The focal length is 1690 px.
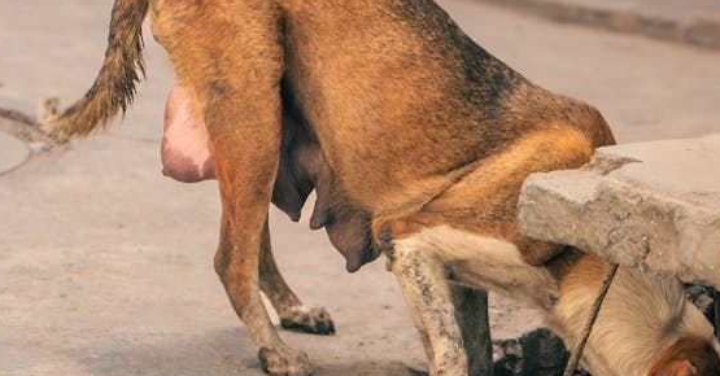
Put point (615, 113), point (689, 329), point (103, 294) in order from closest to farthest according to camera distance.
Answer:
point (689, 329) < point (103, 294) < point (615, 113)

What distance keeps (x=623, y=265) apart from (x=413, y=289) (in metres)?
0.59

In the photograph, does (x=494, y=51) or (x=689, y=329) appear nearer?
(x=689, y=329)

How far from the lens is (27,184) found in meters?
5.99

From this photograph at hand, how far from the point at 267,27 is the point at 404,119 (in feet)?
1.38

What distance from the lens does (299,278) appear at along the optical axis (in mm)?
5389

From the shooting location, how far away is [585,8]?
9611mm

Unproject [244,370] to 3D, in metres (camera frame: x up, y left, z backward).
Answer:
(-0.48, 0.31, -4.53)

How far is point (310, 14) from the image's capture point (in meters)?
4.39

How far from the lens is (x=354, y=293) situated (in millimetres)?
5309

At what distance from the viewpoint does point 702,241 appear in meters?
3.76

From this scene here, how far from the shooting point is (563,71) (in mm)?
8342

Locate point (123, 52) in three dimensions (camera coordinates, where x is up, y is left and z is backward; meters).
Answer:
(0.37, 0.64, -4.64)

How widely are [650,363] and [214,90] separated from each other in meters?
1.30

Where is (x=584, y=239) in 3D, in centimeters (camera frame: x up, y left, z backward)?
(-12, -53, -398)

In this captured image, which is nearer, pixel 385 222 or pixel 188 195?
pixel 385 222

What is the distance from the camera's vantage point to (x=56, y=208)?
5749 millimetres

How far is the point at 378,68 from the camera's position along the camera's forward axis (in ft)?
14.4

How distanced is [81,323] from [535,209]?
54.7 inches

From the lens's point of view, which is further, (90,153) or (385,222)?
(90,153)

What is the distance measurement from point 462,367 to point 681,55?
192 inches

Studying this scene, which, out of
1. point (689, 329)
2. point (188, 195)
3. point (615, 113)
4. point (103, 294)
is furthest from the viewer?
point (615, 113)

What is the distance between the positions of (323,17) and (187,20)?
348mm
